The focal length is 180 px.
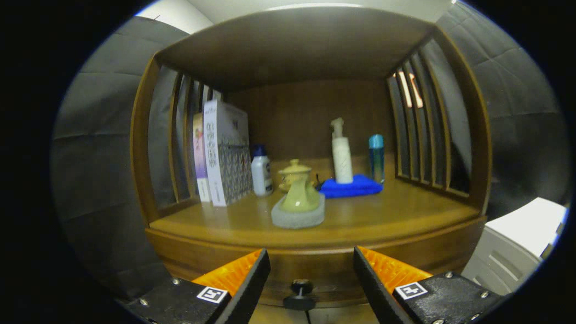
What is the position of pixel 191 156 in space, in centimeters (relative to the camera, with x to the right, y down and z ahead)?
(-22.8, -2.0, 38.2)

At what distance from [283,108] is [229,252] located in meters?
0.460

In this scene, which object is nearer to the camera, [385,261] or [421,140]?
[385,261]

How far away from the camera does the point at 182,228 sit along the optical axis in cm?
23.0

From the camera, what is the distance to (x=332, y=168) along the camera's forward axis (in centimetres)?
50.3

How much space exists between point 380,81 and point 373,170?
332 millimetres

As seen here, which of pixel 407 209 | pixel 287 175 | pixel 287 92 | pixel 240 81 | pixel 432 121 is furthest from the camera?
pixel 287 92

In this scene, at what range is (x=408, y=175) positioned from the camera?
15.57 inches

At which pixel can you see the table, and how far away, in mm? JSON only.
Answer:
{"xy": [390, 211], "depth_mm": 224}

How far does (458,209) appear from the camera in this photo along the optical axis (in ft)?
0.530

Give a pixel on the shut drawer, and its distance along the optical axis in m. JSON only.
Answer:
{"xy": [303, 277], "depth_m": 0.161}

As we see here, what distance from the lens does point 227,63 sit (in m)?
0.345

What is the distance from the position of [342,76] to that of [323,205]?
43.7cm

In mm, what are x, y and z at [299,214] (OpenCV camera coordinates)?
(13, 74, 214)

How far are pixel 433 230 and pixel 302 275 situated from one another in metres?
0.167

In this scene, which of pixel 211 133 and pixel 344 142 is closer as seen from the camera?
pixel 211 133

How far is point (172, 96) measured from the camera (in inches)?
12.35

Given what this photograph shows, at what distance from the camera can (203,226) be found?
0.240 metres

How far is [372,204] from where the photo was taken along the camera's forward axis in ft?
0.885
